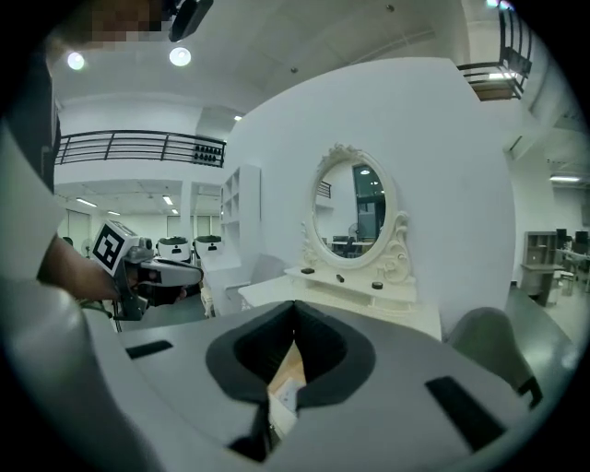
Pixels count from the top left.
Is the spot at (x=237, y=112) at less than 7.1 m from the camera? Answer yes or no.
Yes
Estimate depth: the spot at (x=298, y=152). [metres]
1.030 m
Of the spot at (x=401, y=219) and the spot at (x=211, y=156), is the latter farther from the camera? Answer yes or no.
Yes
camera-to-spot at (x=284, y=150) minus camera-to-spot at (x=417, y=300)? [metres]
0.727 m
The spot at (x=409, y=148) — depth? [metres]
0.468 m
